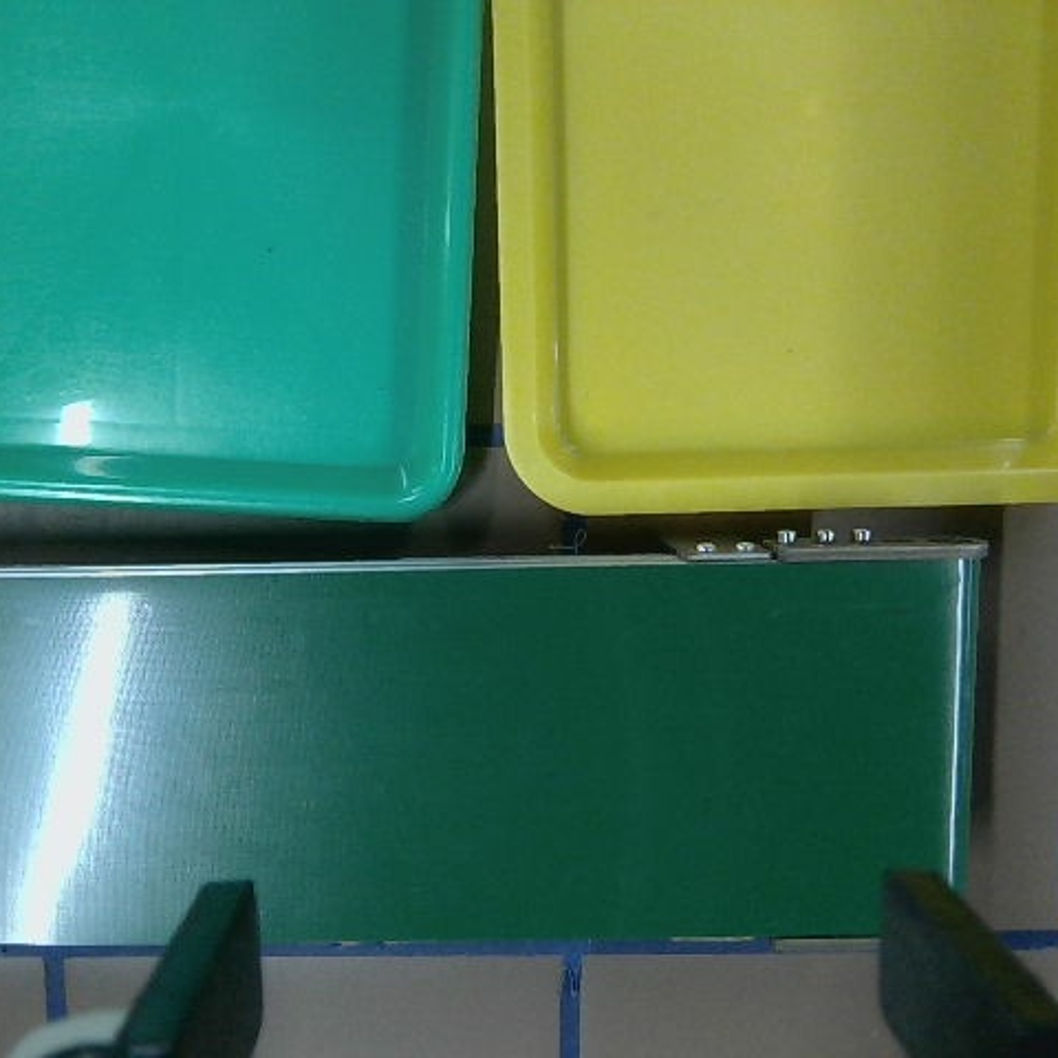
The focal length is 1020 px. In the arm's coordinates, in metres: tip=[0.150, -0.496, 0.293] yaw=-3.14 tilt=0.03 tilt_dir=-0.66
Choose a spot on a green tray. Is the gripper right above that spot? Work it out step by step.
Green tray: pixel (166, 232)
Where the gripper would land: (533, 636)
Error right in the image ≈ -0.154 m
Error up in the image ≈ 0.164 m
Image right, in the arm's axes = (cos(yaw), sin(yaw)) = (cos(-3.14), sin(-3.14)) = (-1.000, -0.002)
Image up, in the arm's axes = (-sin(yaw), cos(yaw)) = (0.002, -1.000)
Move = error right × image right + error up × image up = -0.154 × (-1.000, -0.002) + 0.164 × (0.002, -1.000) = (0.154, -0.164) m
Target = tip + move = (0.150, -0.496) + (0.154, -0.164) = (0.304, -0.660) m
Distance to move = √(0.154² + (-0.164)²) = 0.225 m
Lined up (within 0.02 m)? 0.225 ≥ 0.02, so no
